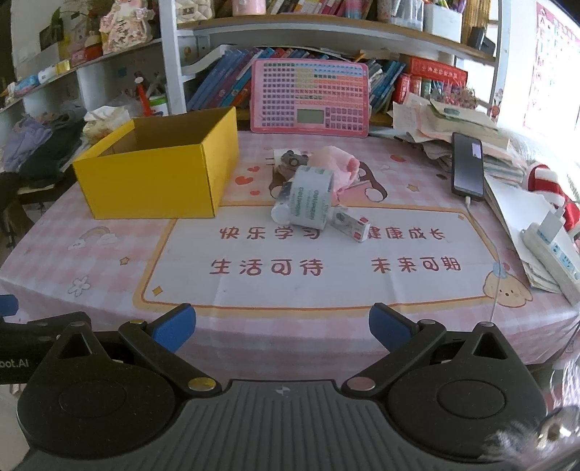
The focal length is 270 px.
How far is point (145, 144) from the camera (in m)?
0.520
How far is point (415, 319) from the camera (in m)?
0.260
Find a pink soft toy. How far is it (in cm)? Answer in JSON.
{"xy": [331, 157], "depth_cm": 38.5}
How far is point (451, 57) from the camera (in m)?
0.687
